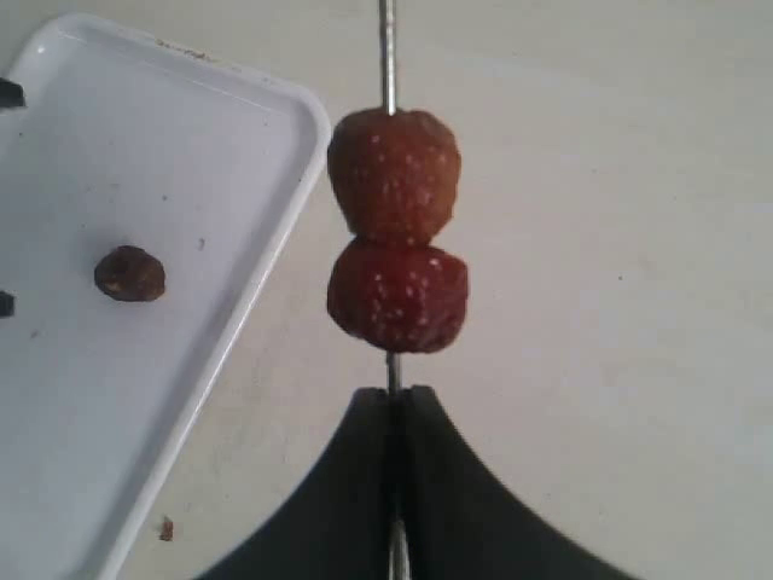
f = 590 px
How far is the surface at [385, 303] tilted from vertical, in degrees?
75 degrees
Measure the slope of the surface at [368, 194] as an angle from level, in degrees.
26 degrees
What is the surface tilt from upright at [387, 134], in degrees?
75 degrees
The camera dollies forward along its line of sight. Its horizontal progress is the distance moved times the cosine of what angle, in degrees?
72 degrees
